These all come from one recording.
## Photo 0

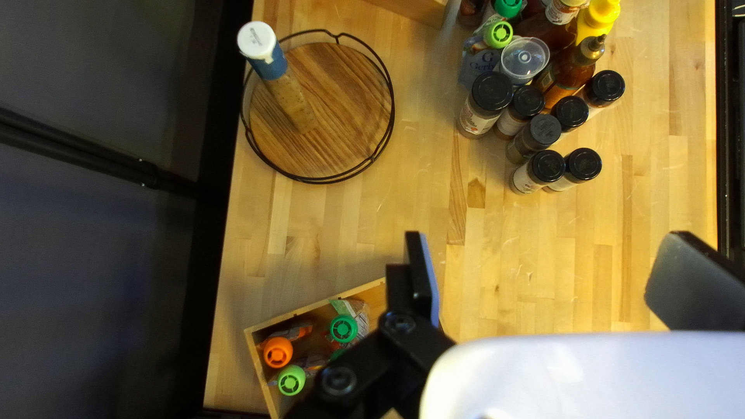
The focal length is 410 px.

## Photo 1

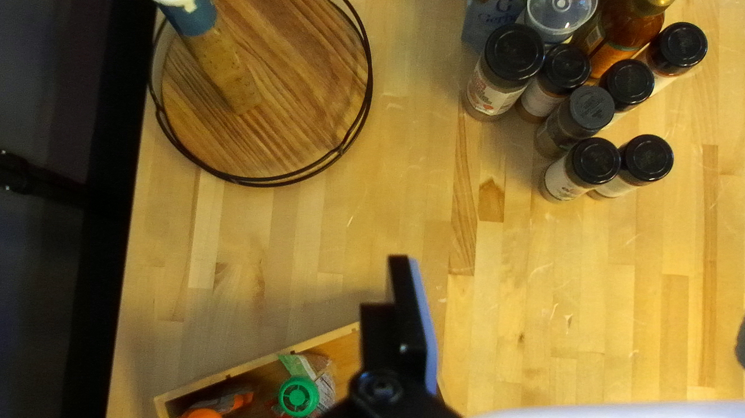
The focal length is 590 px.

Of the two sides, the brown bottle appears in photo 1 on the right.
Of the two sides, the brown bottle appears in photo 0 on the right.
